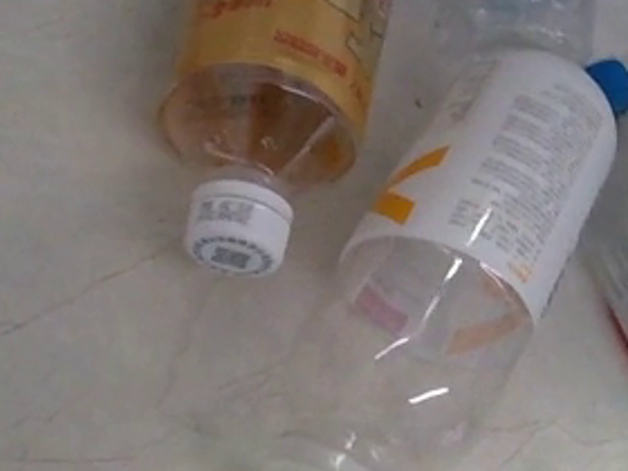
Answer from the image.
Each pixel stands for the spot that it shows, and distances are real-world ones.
pixel 516,115 distance from pixel 321,113 = 6.7 cm
pixel 102,207 distance from lens = 28.3 cm
pixel 546,389 depth value = 33.2 cm
pixel 624,326 depth from viewpoint = 35.9 cm
distance pixel 200,400 to pixel 624,326 = 18.5 cm
